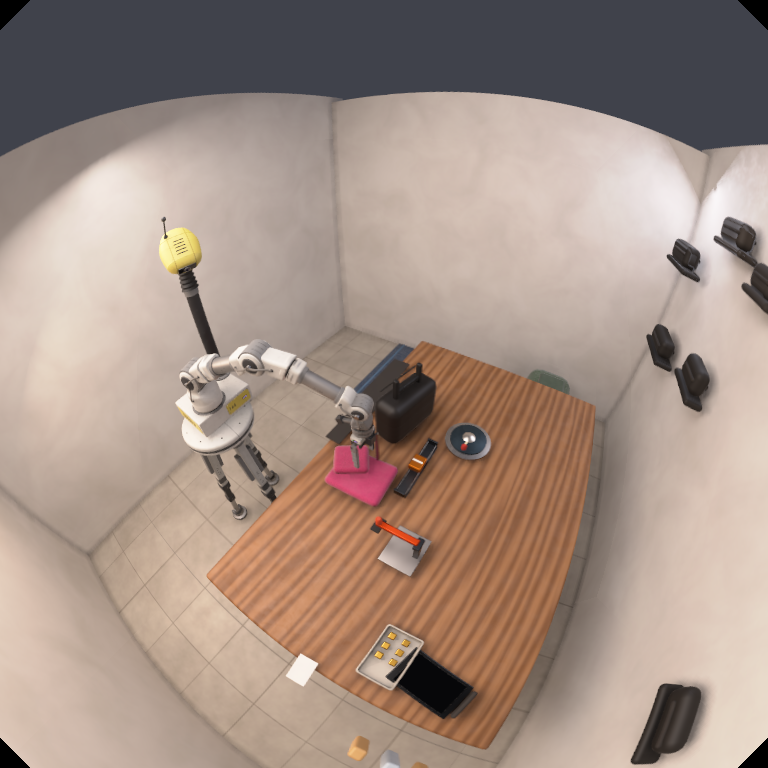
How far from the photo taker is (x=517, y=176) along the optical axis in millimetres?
1563

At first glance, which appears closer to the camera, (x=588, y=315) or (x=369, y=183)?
(x=588, y=315)

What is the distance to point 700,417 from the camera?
833 mm

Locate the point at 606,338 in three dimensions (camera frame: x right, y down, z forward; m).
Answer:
(1.588, -0.325, 1.841)

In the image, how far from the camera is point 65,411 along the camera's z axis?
1070 mm

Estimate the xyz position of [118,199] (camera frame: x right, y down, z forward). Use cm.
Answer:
(-132.5, -92.1, 97.4)

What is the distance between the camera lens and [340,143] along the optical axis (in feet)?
6.547

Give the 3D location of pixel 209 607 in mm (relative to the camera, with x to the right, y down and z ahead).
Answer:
(-955, 1223, 1228)

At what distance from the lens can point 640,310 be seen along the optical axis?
5.177 feet

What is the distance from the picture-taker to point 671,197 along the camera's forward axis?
1.053 m

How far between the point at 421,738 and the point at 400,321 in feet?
9.867

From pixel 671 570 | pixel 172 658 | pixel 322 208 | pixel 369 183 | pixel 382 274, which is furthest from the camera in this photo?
pixel 382 274

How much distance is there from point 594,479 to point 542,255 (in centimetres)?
159.6

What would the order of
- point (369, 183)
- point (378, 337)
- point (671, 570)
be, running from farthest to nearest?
point (378, 337) > point (369, 183) > point (671, 570)

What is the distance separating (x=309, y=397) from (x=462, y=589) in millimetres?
1926

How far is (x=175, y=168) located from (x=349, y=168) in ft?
4.593

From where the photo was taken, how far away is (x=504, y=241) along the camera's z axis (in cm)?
189.0

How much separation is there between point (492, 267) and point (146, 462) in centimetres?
277.3

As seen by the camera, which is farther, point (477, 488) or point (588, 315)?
point (588, 315)

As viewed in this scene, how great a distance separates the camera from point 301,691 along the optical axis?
952 mm

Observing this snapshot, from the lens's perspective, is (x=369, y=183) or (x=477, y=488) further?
(x=369, y=183)

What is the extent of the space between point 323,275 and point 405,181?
1098mm

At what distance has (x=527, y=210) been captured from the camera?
1670 mm
